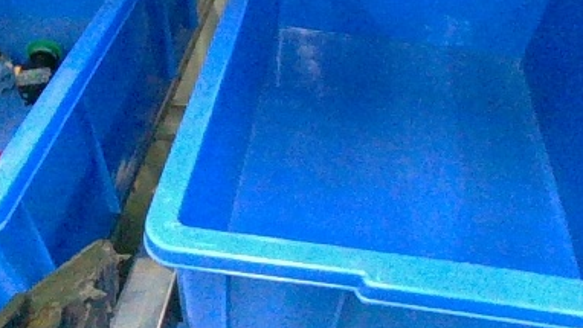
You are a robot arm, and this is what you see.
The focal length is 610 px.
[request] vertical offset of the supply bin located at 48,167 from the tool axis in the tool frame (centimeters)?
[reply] 14.4 centimeters down.
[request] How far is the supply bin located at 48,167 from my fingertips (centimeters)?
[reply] Approx. 33.4 centimeters.
